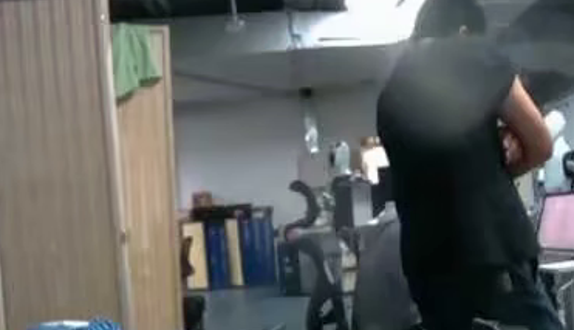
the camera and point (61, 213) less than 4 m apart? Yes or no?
yes
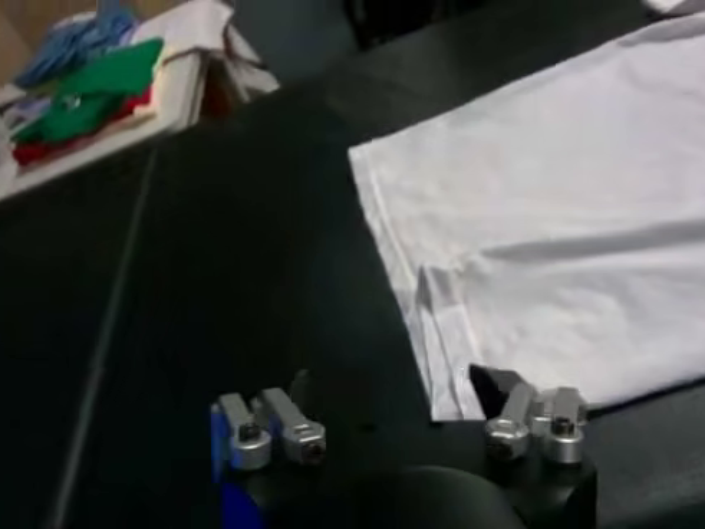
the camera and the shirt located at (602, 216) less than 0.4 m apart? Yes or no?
yes
